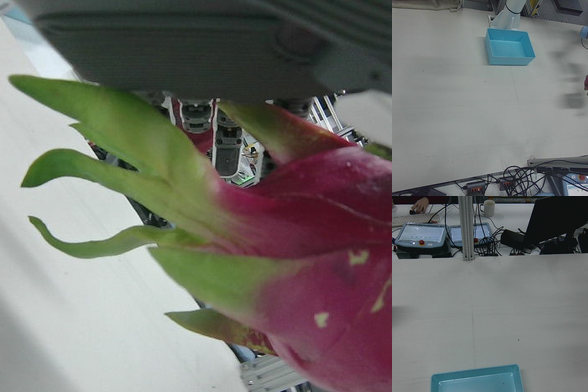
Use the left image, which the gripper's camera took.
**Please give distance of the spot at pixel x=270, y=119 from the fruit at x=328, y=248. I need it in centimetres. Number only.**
4.8

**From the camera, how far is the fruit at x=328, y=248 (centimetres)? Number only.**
9.9

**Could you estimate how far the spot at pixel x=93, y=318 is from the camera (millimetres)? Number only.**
376

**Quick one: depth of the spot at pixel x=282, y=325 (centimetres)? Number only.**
10.1

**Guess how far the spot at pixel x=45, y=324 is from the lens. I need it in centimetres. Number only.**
31.7

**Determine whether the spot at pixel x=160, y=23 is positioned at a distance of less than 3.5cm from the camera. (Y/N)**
N.

